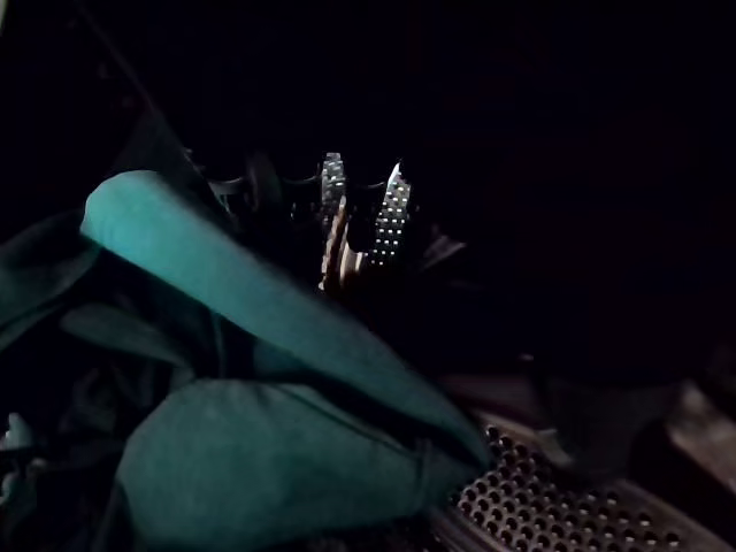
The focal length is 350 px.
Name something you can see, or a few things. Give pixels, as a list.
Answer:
- perforated drum wall [552, 512]

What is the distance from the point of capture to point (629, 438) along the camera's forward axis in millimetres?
71

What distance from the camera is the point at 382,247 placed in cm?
8.7

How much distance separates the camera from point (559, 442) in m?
0.072

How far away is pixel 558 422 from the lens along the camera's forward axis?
0.071m

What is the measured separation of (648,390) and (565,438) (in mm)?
22

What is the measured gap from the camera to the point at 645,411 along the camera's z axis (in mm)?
71

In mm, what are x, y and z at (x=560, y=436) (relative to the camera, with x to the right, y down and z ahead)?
(37, 30, 71)

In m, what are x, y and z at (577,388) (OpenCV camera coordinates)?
(0.040, 0.020, 0.070)

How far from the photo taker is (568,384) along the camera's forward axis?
7.0 cm

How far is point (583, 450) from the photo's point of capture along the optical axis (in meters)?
0.071

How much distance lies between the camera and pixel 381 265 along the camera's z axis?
0.293 ft
